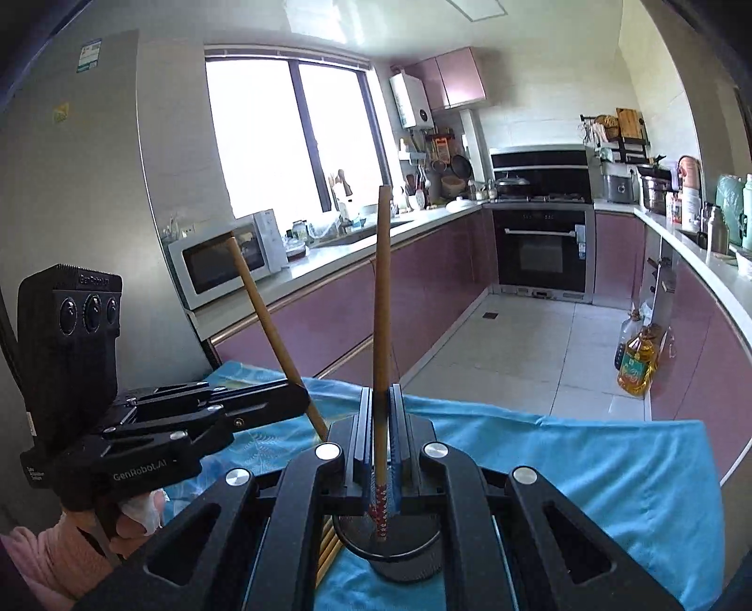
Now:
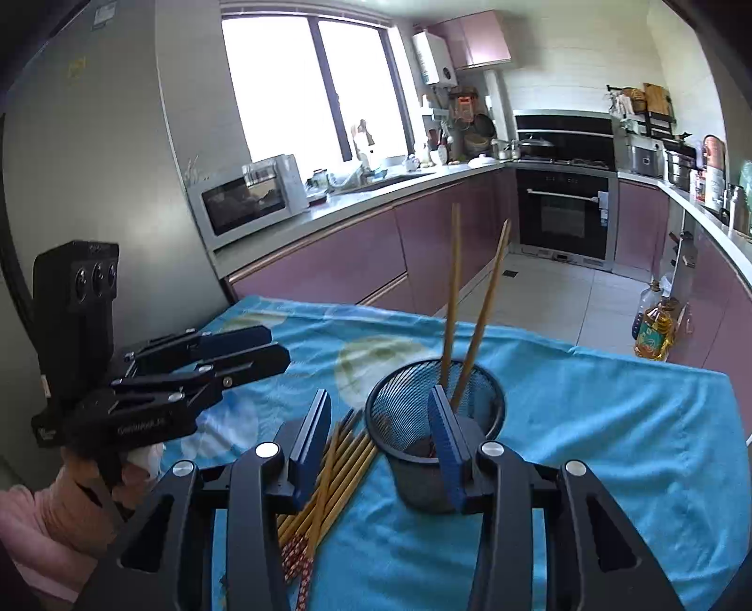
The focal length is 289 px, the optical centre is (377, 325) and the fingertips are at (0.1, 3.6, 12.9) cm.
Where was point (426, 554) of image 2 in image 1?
out of view
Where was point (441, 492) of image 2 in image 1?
[410, 561]
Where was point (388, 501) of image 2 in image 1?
[363, 572]
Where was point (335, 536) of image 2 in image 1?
[318, 598]
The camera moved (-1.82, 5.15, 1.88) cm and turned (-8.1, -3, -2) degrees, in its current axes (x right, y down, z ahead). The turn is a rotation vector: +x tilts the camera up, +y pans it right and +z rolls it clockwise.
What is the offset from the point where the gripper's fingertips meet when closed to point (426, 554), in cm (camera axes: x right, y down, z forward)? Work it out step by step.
In image 1: out of view, so can't triangulate
Estimated depth ≈ 15.7 cm
Right of the camera ≈ 3.5 cm
Down from the camera ≈ 16.5 cm
From the fingertips = (right, down, depth) - fingertips = (3.5, 16.5, 15.7) - (0.1, 3.6, 12.9) = (3.4, 12.9, 2.8) cm
Between the fingers? no
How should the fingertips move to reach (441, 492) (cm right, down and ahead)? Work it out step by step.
In image 1: (410, 561)
Lens distortion: too large to triangulate
Estimated depth ≈ 16.4 cm
Right of the camera ≈ 4.2 cm
Down from the camera ≈ 11.0 cm
From the fingertips = (right, down, depth) - fingertips = (4.2, 11.0, 16.4) - (0.1, 3.6, 12.9) = (4.1, 7.4, 3.5) cm
Between the fingers? no
